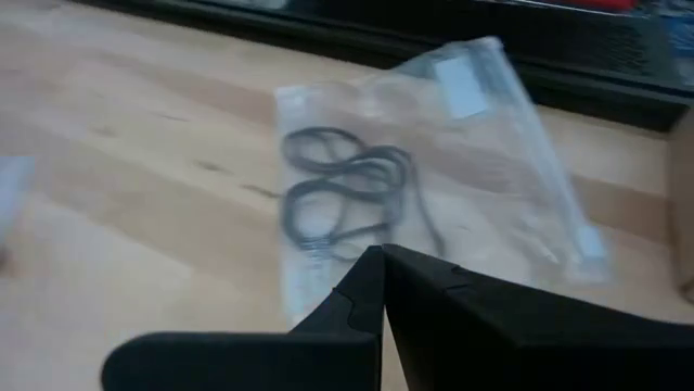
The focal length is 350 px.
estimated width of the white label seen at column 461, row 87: 2cm
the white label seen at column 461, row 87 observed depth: 22cm
